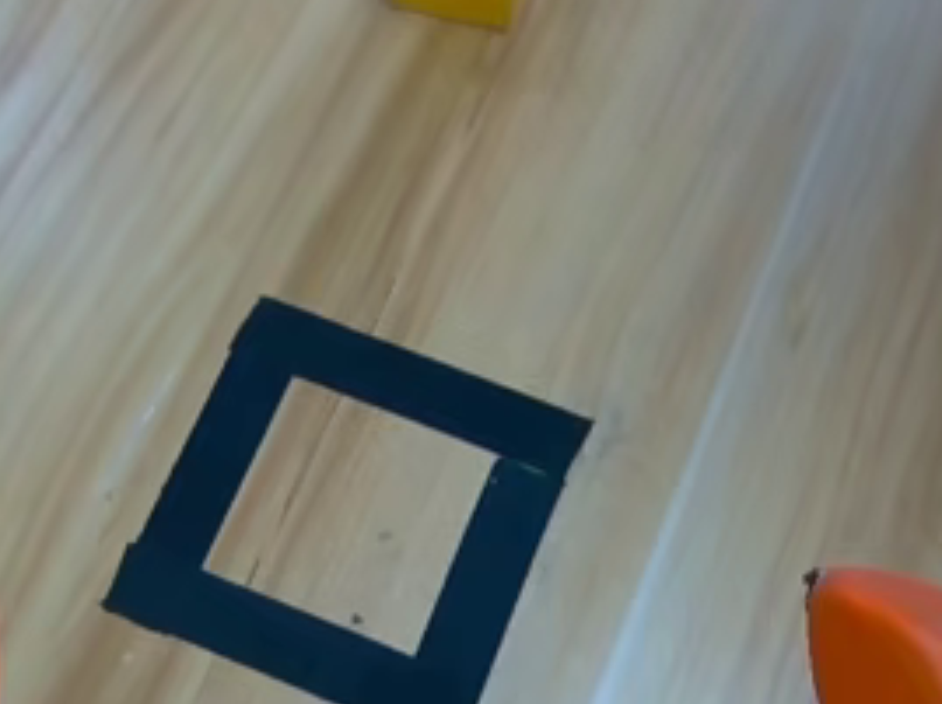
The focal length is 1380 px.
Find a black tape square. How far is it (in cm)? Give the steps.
Location: (418, 691)
Edges: (182, 445), (521, 588)
Apparent size = sqrt((521 - 182)**2 + (588 - 445)**2) = 368 px
Physical size ~ 10.2 cm
Depth = focal length * physical size / apparent size = 1380 * 10.2 / 368 = 38.2 cm
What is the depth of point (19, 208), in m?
0.417
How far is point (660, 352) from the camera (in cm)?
38.6
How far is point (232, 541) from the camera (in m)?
0.378
